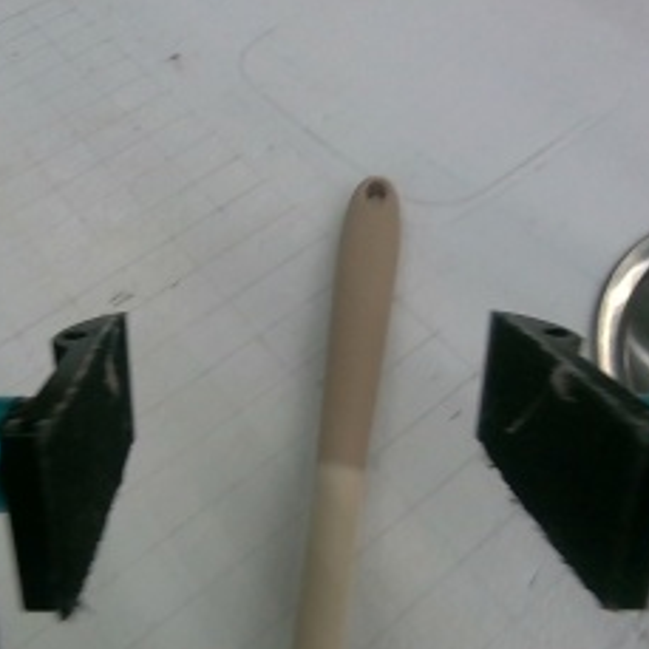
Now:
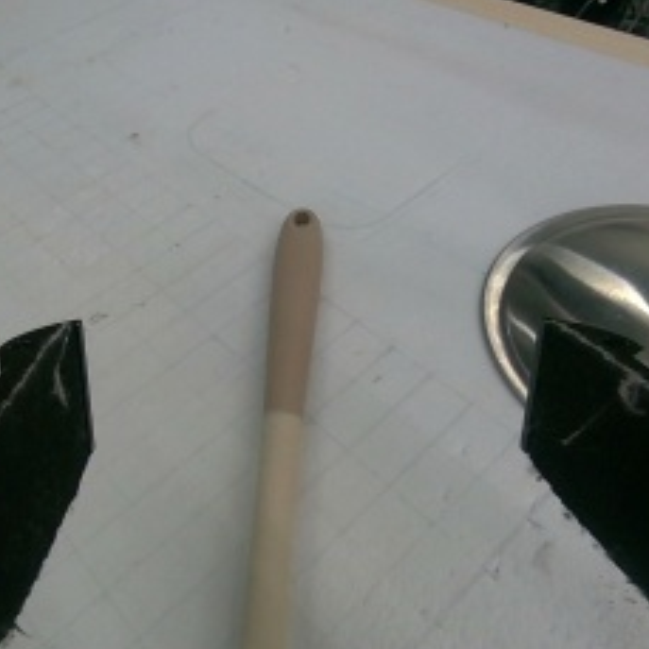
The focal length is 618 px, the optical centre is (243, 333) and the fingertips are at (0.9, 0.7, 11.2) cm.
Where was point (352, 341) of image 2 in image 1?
[428, 360]
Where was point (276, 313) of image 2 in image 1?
[338, 317]
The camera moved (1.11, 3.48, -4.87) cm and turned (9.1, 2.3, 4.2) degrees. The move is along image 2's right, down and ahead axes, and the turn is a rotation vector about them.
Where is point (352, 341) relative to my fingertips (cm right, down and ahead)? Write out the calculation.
Same point in image 1: (428, 360)
Lens distortion: small
Without the rotation = (428, 360) rotated by (-9.1, -2.3, -4.2) degrees = (409, 446)
Disparity in y = 446 - 341 = 105 px
Pixels from centre = 446 - 333 = 113 px
Depth = (focal length × move down - pixels from centre × move ahead) / disparity = (618 × 3.48 - 113 × (-4.87)) / 105 = (2150.64 - (-550.31)) / 105 = 2700.95 / 105 = 25.7 cm
Right of the camera = (x - centre x) × depth / focal length = (352 - 243) × 25.7 / 618 = 4.5 cm
Down from the camera = (y - centre y) × depth / focal length = (341 - 333) × 25.7 / 618 = 0.3 cm
From the fingertips = (right, down, depth) - fingertips = (4.5, 0.3, 25.7) - (0.9, 0.7, 11.2) = (3.6, -0.4, 14.5) cm
Between the fingers? no
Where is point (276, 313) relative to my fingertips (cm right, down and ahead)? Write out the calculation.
Same point in image 1: (338, 317)
Lens distortion: small
Without the rotation = (338, 317) rotated by (-9.1, -2.3, -4.2) degrees = (316, 409)
Disparity in y = 409 - 313 = 96 px
Pixels from centre = 409 - 333 = 76 px
Depth = (focal length × move down - pixels from centre × move ahead) / disparity = (618 × 3.48 - 76 × (-4.87)) / 96 = (2150.64 - (-370.12)) / 96 = 2520.76 / 96 = 26.3 cm
Right of the camera = (x - centre x) × depth / focal length = (276 - 243) × 26.3 / 618 = 1.4 cm
Down from the camera = (y - centre y) × depth / focal length = (313 - 333) × 26.3 / 618 = -0.9 cm
From the fingertips = (right, down, depth) - fingertips = (1.4, -0.9, 26.3) - (0.9, 0.7, 11.2) = (0.5, -1.6, 15.1) cm
Between the fingers? no
